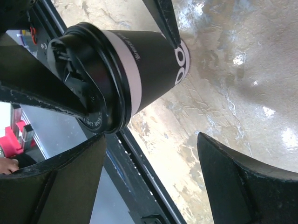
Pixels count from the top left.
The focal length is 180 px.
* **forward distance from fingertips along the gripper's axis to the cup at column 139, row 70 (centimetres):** 3
